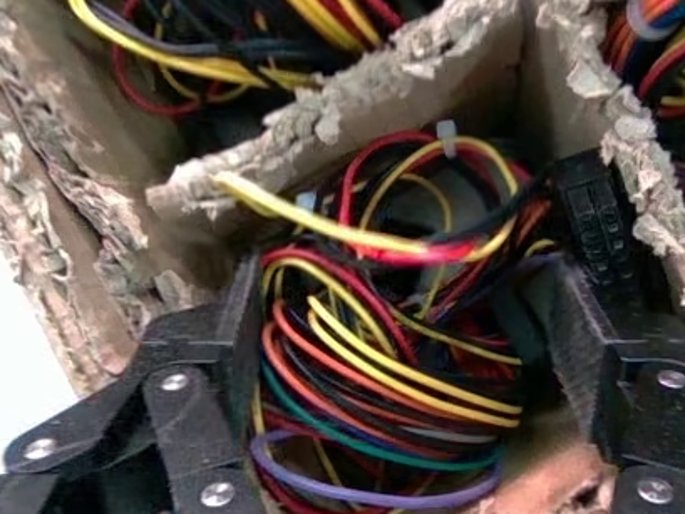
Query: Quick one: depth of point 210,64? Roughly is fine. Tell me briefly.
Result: The depth is 15 cm.
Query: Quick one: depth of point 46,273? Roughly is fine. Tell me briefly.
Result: The depth is 13 cm.
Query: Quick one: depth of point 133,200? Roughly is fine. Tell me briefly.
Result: The depth is 15 cm.
